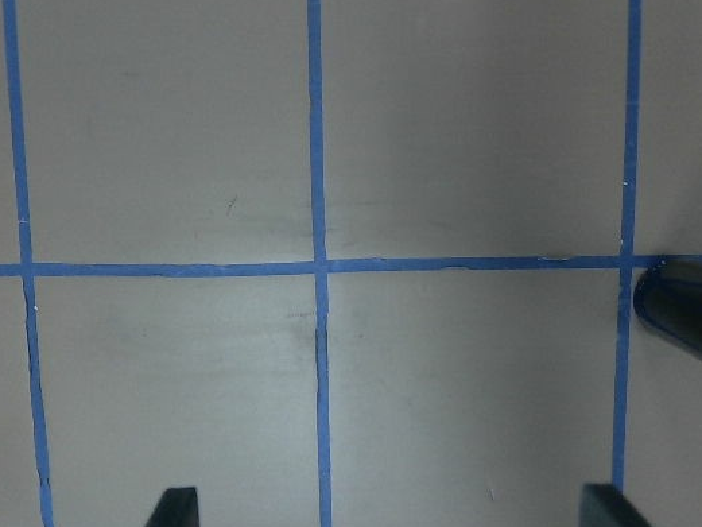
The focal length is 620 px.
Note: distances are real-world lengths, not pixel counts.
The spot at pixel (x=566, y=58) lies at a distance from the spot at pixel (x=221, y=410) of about 15.4 inches.
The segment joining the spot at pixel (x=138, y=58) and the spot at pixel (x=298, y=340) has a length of 10.1 inches.
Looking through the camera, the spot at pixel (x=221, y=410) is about 20.3 inches away.
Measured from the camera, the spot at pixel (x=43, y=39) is 19.2 inches away.
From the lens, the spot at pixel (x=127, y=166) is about 19.5 inches away.
